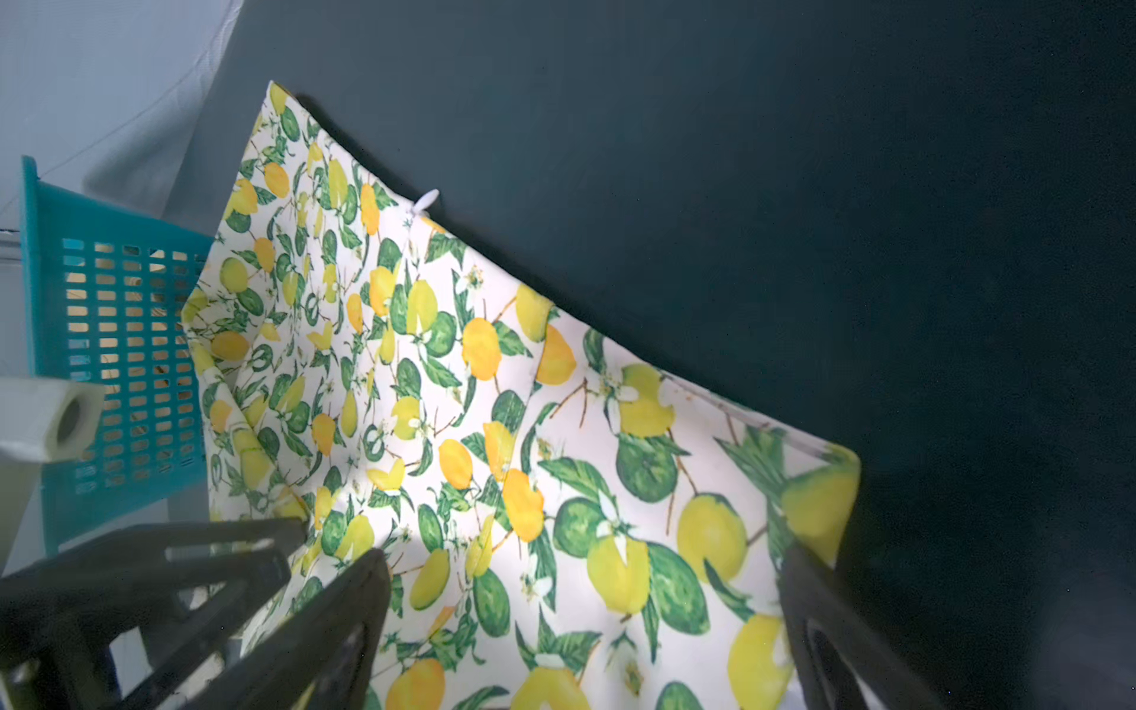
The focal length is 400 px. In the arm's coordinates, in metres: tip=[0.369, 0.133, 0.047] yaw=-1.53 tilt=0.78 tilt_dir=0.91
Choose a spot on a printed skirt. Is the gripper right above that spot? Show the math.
Printed skirt: pixel (490, 431)
Where the gripper would land: (638, 527)
Gap right in the picture: about -0.063 m
Gap up in the picture: about 0.019 m
Picture right, in the arm's axes = (cos(yaw), sin(yaw)) = (cos(-1.53), sin(-1.53)) = (0.041, -0.999)
Picture up, in the arm's axes = (-sin(yaw), cos(yaw)) = (0.999, 0.041)
Move = gap right * picture right + gap up * picture up = -0.063 * (0.041, -0.999) + 0.019 * (0.999, 0.041) = (0.016, 0.064) m
Target = tip + move = (0.369, 0.133) + (0.016, 0.064) = (0.385, 0.197) m
Distance to move = sqrt(0.016^2 + 0.064^2) = 0.066 m
Lined up (within 0.02 m)? 0.066 >= 0.02, so no
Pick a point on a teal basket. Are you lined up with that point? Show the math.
Teal basket: pixel (124, 345)
Where the gripper would land: (638, 527)
Gap right in the picture: about -0.391 m
Gap up in the picture: about 0.052 m
Picture right, in the arm's axes = (cos(yaw), sin(yaw)) = (cos(-1.53), sin(-1.53)) = (0.041, -0.999)
Picture up, in the arm's axes = (-sin(yaw), cos(yaw)) = (0.999, 0.041)
Move = gap right * picture right + gap up * picture up = -0.391 * (0.041, -0.999) + 0.052 * (0.999, 0.041) = (0.036, 0.393) m
Target = tip + move = (0.369, 0.133) + (0.036, 0.393) = (0.405, 0.526) m
Distance to move = sqrt(0.036^2 + 0.393^2) = 0.395 m
Lined up (within 0.02 m)? 0.395 >= 0.02, so no
